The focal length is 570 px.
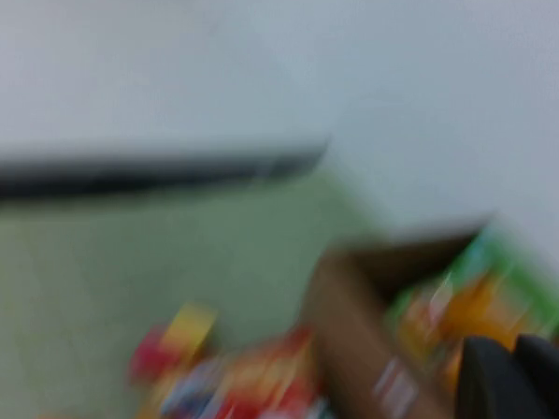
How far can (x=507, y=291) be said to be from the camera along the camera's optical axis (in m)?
0.533

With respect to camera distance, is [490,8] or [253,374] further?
[490,8]

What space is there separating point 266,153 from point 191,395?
38.9 cm

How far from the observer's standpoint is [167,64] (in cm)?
83.6

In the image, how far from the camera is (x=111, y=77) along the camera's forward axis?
77.5cm

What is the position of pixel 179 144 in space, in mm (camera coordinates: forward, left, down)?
(721, 127, -82)

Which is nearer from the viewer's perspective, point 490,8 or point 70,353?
point 70,353

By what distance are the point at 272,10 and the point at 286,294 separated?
52.0 centimetres

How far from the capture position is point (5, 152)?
0.629m

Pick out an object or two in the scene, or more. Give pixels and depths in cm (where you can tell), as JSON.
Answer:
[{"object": "snack", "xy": [463, 316], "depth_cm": 50.2}, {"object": "box", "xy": [359, 324]}]

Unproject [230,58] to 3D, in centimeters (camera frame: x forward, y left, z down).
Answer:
(89.1, 7.6, -23.5)

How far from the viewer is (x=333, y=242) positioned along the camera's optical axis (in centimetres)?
68.6

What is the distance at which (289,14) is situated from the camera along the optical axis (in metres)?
0.893

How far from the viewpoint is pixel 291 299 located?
0.609 m

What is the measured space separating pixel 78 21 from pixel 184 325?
53.9 centimetres

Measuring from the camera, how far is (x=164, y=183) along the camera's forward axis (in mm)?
732

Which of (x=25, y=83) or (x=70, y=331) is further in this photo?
(x=25, y=83)

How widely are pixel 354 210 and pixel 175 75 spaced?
0.325 m
